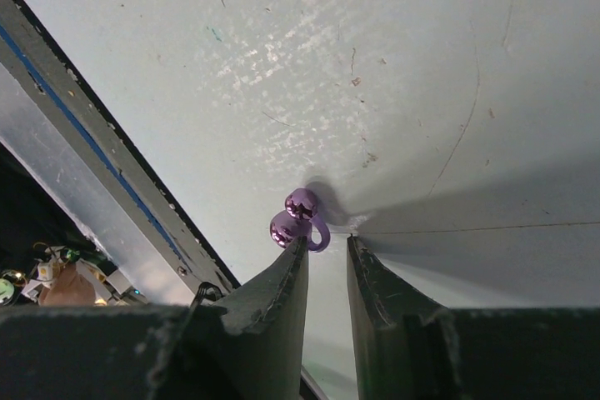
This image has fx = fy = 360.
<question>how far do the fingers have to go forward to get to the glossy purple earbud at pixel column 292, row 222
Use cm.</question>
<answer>About 0.7 centimetres, forward only.</answer>
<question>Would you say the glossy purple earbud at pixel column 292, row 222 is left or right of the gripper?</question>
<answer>The glossy purple earbud at pixel column 292, row 222? left.</answer>
